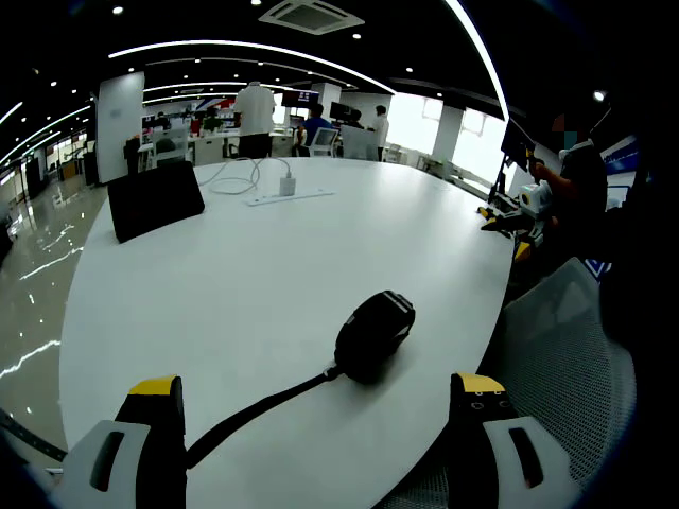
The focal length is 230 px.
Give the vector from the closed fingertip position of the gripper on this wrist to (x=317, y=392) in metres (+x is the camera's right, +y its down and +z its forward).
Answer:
(-0.013, 0.069, 0.090)

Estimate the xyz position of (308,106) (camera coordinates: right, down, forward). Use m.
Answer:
(-0.276, -2.383, 2.734)

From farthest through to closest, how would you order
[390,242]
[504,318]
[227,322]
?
[390,242], [504,318], [227,322]

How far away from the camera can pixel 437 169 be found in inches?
176.04

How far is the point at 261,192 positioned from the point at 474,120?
18.406 feet

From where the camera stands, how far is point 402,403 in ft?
0.664

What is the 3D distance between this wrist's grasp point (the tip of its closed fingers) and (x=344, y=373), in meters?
0.124

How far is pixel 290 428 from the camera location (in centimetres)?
16.9

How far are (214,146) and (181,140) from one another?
51.3 centimetres

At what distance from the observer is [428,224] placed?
64.3cm

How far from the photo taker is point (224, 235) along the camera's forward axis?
40.9 centimetres

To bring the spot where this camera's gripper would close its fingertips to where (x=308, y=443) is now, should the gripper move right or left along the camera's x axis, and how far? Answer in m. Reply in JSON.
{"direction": "left", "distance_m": 0.020}

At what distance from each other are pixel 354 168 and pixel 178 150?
2.398 meters

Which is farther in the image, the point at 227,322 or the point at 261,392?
the point at 227,322

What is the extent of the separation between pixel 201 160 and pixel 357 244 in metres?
3.008

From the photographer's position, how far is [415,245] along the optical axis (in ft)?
1.663

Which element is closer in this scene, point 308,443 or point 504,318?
point 308,443

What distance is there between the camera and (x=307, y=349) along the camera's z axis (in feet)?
0.807

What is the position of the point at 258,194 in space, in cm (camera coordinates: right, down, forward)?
(-19.7, -20.9, 60.7)

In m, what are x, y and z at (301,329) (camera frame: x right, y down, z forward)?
(-0.031, 0.075, 0.268)

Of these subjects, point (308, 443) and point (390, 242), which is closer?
point (308, 443)

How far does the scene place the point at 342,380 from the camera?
0.221 metres

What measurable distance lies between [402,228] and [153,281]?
0.571m

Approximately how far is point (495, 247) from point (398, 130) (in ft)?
18.911

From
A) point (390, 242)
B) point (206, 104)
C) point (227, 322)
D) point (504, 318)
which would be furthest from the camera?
point (206, 104)

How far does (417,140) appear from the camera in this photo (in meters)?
4.759

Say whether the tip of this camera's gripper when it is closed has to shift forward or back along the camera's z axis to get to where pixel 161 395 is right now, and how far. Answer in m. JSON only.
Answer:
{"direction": "back", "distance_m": 0.051}
